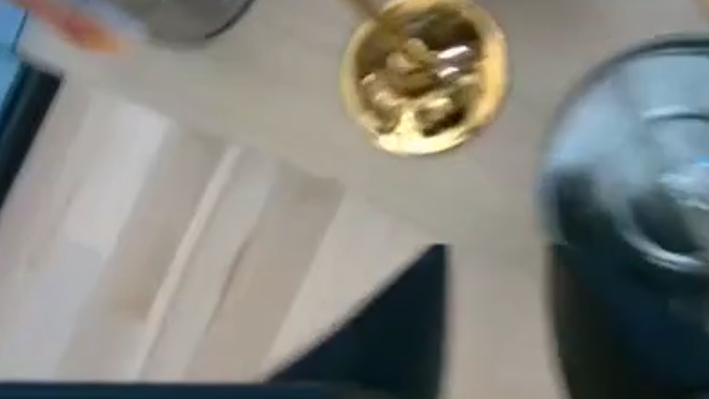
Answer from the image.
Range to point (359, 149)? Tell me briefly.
10.0 inches from the camera.
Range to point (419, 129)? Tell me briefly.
9.3 inches from the camera.
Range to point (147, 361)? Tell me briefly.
17.6 inches from the camera.
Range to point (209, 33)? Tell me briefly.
10.5 inches from the camera.
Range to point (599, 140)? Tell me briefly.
8.6 inches from the camera.
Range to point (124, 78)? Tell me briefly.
11.5 inches from the camera.
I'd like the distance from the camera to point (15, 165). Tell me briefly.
Around 19.1 inches.
